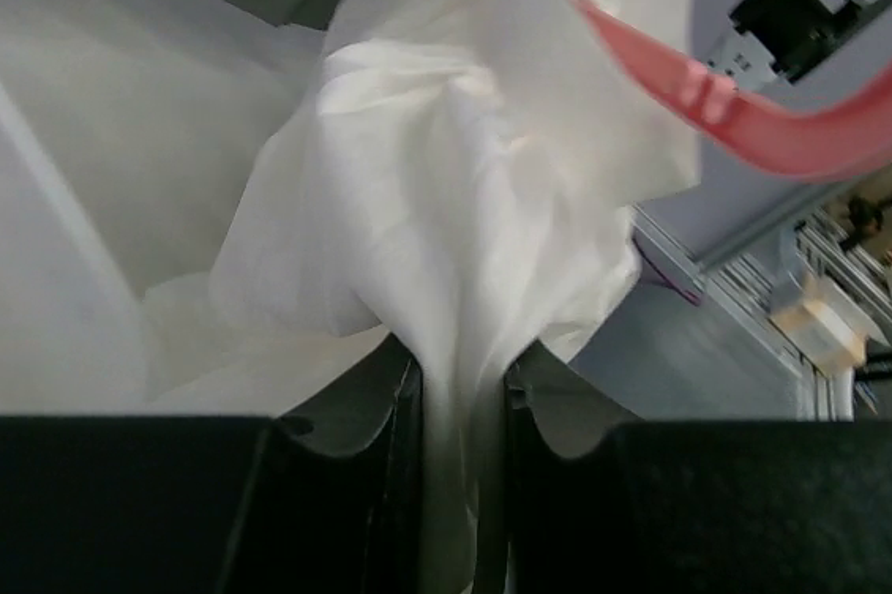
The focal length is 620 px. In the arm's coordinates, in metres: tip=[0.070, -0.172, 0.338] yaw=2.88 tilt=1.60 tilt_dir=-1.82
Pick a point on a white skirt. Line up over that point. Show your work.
White skirt: pixel (442, 195)
Spot straight below the gripper: (162, 584)
Offset right in the image ≈ -0.024 m (as if seen from straight overhead; perspective puts the point's pixel right of the landing spot)
Offset up in the image ≈ 0.004 m
Image right, in the arm's axes = (cos(yaw), sin(yaw)) = (cos(2.88), sin(2.88)) = (-0.966, 0.259)
Image up, in the arm's axes = (-sin(yaw), cos(yaw)) = (-0.259, -0.966)
Move = offset right × image right + offset up × image up = -0.024 × (-0.966, 0.259) + 0.004 × (-0.259, -0.966) = (0.022, -0.010) m
Goal = tip + move = (0.070, -0.172) + (0.022, -0.010) = (0.092, -0.182) m
Distance to move = √(0.022² + (-0.010)²) = 0.024 m
Lined up already (within 0.02 m)? 0.024 ≥ 0.02, so no
